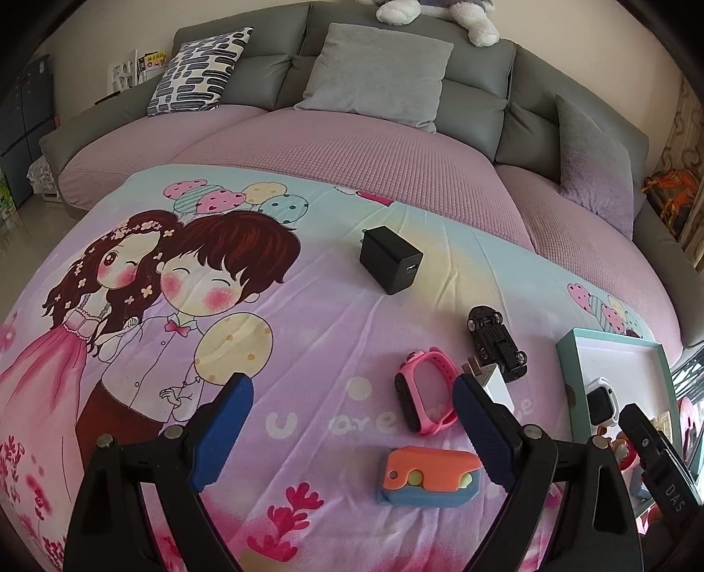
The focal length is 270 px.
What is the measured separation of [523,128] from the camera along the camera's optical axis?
24.71 inches

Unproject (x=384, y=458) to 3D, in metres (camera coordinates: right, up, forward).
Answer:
(0.023, -0.104, 0.160)

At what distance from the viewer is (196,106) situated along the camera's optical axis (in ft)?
2.098

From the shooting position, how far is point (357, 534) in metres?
0.123

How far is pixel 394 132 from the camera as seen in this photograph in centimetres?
55.1

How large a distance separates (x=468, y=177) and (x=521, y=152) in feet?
1.517

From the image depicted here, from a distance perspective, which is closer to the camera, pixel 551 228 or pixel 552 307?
pixel 552 307

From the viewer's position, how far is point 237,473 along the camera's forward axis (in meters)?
0.137

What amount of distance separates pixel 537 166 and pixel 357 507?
0.997m

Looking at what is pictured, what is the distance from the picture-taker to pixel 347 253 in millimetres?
267

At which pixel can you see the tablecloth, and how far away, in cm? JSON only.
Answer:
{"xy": [334, 334], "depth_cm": 21.1}

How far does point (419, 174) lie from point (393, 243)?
0.281m

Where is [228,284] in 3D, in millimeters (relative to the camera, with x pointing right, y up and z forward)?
(-109, 16, 222)

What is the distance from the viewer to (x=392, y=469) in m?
0.139

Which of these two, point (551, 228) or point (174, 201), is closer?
point (174, 201)

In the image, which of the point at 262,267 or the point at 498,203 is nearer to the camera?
the point at 262,267

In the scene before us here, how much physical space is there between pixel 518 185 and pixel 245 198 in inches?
27.40

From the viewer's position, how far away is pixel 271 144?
445 mm
